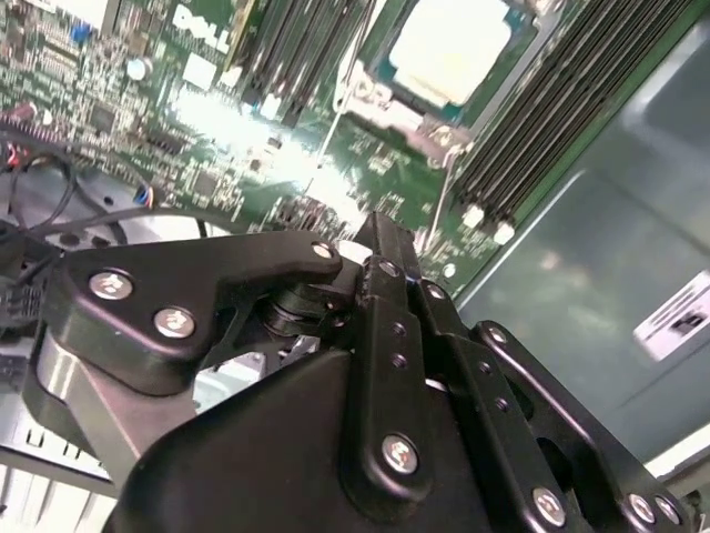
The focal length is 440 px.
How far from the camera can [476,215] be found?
229 millimetres

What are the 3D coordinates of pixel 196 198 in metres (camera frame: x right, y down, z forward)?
(-0.088, -0.037, 0.247)

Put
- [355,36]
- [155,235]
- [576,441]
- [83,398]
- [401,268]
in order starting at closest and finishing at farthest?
[83,398]
[576,441]
[401,268]
[355,36]
[155,235]

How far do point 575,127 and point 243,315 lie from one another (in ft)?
0.65

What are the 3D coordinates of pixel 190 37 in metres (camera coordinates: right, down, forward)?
(-0.076, -0.106, 0.203)

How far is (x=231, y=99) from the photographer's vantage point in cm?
21.8

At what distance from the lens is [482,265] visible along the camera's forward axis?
26.7cm

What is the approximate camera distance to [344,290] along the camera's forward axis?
11.7cm

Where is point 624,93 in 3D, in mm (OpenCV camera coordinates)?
(133, -83, 213)

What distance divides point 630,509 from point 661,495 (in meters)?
0.01

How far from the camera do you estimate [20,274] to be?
0.19 m

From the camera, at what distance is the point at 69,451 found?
0.769ft

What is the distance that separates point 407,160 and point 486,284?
8.9 cm

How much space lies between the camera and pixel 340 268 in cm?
11.8

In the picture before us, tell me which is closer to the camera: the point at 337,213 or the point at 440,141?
the point at 440,141

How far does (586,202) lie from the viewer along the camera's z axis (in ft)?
0.70

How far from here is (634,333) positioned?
6.26 inches

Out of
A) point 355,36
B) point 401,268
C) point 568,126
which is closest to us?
point 401,268

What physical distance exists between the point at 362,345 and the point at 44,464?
249 millimetres

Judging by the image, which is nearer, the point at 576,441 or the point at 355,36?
the point at 576,441

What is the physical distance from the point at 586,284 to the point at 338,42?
15.6cm

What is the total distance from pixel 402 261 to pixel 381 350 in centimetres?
6.1

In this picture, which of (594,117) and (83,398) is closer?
(83,398)
